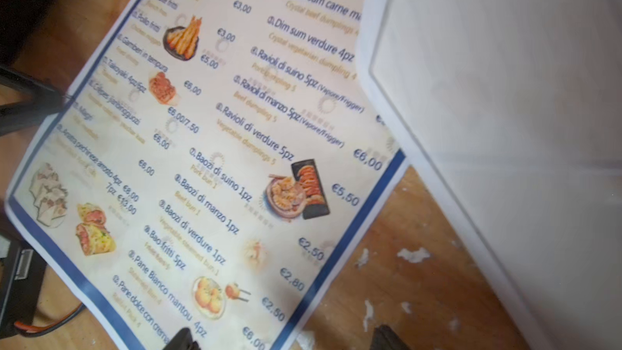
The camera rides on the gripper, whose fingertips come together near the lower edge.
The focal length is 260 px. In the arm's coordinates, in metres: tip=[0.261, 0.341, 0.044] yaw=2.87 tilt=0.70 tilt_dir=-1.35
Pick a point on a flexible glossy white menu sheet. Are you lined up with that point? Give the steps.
Flexible glossy white menu sheet: at (206, 179)
Spot straight below the gripper: (309, 318)
Error right in the image ≈ -0.059 m
Error up in the image ≈ 0.064 m
Image right, in the arm's axes = (cos(yaw), sin(yaw)) = (cos(2.87), sin(2.87)) = (-0.963, 0.268)
Image up, in the arm's axes = (-sin(yaw), cos(yaw)) = (-0.268, -0.963)
Move = error right × image right + error up × image up = -0.059 × (-0.963, 0.268) + 0.064 × (-0.268, -0.963) = (0.040, -0.077) m
New position = tip + move = (0.261, 0.341) + (0.040, -0.077) = (0.301, 0.264) m
Distance to move = √(0.040² + (-0.077)²) = 0.087 m
Lined up (within 0.02 m)? 0.087 ≥ 0.02, so no
